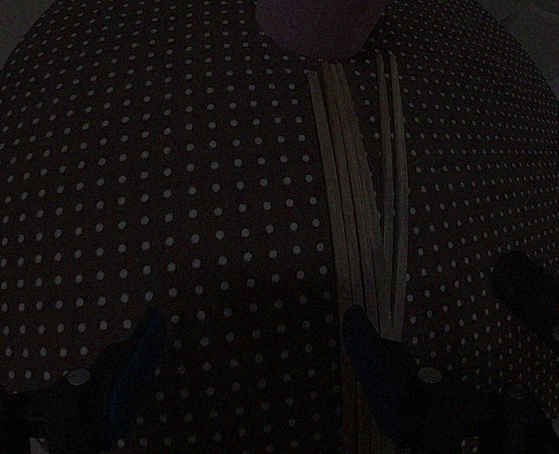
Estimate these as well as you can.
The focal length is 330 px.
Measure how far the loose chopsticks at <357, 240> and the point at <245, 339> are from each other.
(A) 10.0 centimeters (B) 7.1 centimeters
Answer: (B)
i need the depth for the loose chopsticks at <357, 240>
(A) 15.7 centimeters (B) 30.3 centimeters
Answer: (A)
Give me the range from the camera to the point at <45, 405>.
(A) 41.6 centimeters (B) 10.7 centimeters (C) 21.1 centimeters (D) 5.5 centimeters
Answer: (D)
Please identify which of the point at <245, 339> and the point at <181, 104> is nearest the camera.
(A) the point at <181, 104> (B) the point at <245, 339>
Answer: (B)
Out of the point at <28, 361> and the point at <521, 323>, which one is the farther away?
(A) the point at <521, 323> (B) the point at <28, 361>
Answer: (A)
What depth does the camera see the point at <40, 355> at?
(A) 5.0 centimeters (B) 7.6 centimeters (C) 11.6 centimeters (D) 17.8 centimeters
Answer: (C)
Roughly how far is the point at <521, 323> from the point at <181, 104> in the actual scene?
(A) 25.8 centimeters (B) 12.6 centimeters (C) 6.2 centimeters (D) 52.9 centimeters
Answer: (A)
